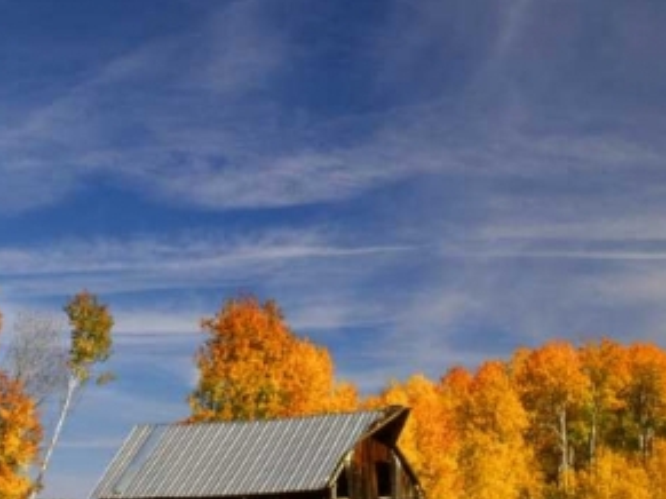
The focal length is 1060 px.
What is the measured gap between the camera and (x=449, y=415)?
190ft

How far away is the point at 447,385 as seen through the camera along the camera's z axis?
64.5m

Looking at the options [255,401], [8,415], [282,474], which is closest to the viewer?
[282,474]

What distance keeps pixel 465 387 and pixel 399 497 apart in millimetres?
27145

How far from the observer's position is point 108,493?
37.2 meters

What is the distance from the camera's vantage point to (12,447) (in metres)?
39.5

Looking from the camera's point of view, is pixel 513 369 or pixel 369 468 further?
pixel 513 369

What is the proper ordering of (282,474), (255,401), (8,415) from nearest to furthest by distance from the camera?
(282,474)
(8,415)
(255,401)

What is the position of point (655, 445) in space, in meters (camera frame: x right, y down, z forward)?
(17.22, 10.45, 55.64)

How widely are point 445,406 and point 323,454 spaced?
25.6 meters

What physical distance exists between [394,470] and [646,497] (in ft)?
68.5

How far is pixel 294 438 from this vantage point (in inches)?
1400

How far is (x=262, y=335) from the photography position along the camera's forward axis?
54904 mm

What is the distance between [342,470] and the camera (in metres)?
33.4

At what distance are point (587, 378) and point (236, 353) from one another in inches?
807

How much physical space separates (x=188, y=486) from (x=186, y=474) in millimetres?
819

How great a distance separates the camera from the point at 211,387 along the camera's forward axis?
175 feet

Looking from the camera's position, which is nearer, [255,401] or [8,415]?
[8,415]

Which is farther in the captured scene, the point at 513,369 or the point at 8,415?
the point at 513,369

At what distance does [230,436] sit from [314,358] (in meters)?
18.3

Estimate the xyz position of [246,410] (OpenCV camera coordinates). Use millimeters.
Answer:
(-4298, 8024, 52337)

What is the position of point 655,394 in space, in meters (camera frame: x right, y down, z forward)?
(18.63, 8.40, 60.33)

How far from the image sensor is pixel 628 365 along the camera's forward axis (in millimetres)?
61014
